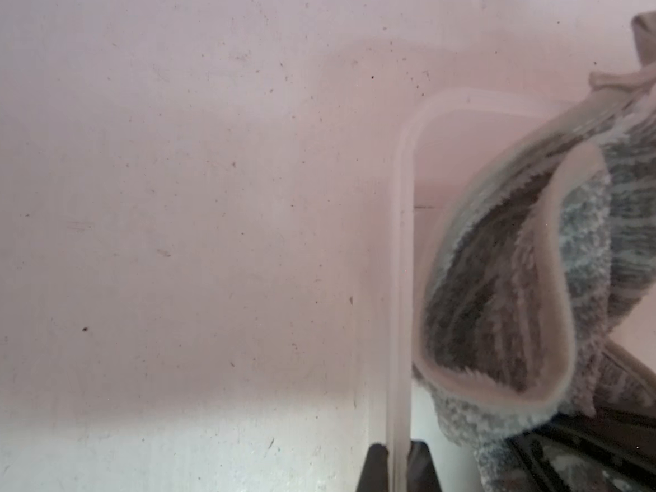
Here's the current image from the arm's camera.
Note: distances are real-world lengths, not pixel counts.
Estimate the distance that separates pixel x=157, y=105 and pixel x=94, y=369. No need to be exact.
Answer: approximately 4 inches
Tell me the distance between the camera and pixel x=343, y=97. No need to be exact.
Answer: approximately 6 inches
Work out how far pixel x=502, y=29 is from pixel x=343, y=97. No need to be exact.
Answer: approximately 3 inches
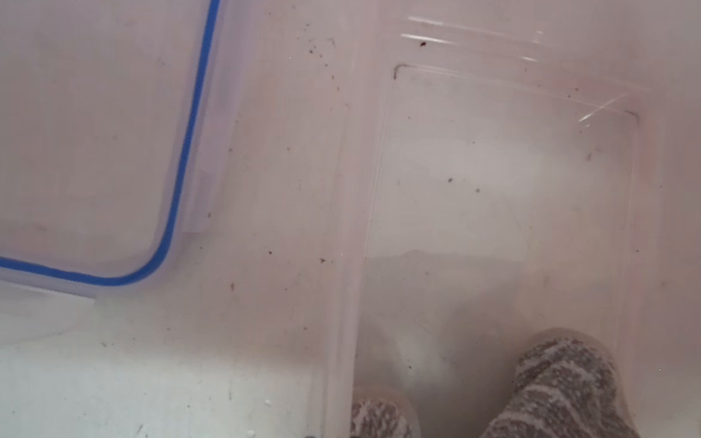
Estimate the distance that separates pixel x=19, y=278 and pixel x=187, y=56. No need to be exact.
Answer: approximately 4 inches
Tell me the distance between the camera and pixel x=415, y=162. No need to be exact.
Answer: approximately 7 inches
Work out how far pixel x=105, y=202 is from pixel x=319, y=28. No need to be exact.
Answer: approximately 4 inches
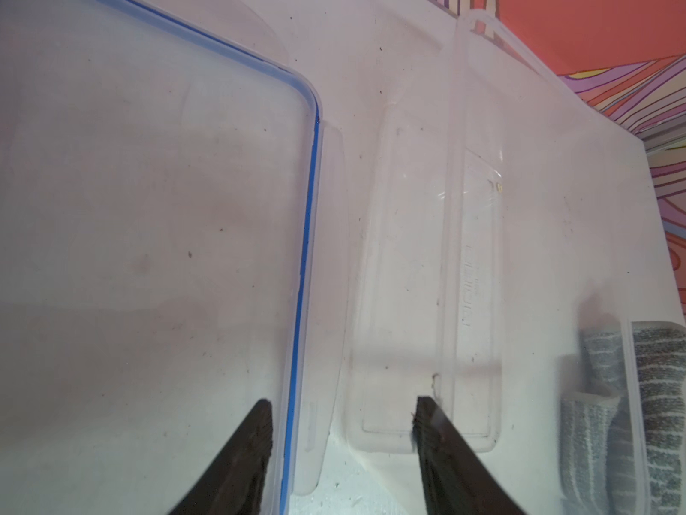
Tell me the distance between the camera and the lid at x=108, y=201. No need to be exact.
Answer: approximately 5 inches
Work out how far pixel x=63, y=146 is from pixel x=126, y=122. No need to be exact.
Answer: approximately 1 inch
